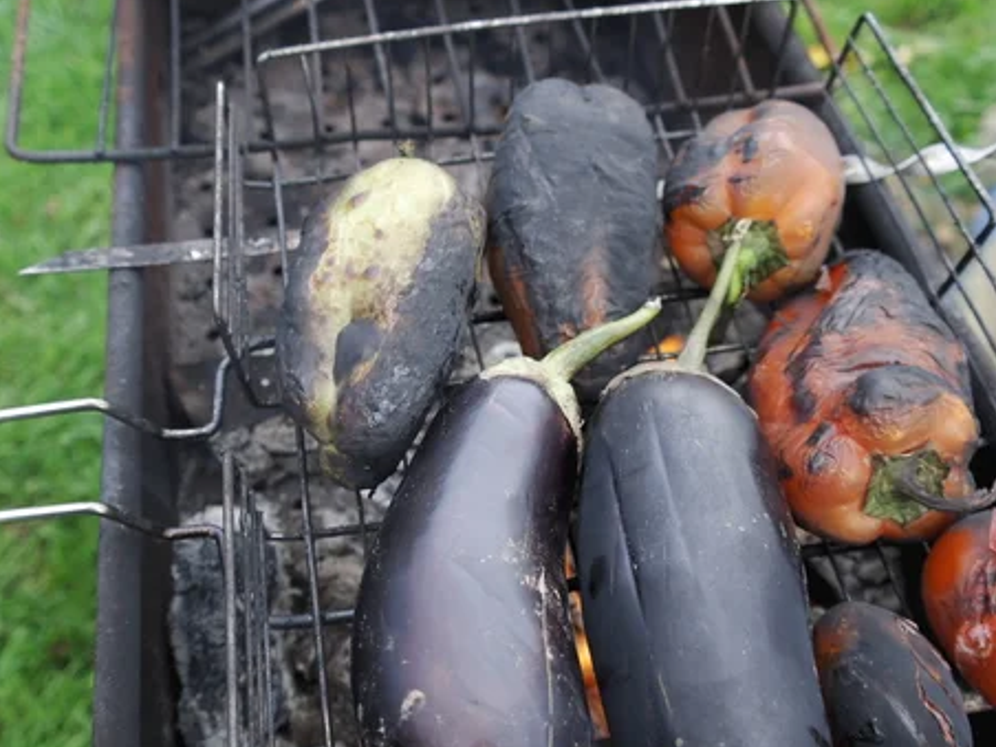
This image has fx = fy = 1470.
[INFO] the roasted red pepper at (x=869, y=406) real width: 7.5 cm
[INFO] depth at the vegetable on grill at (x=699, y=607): 45.9 cm
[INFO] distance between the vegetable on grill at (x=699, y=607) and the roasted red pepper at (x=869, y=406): 10.6 cm
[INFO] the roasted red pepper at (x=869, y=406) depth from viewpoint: 50.9 cm
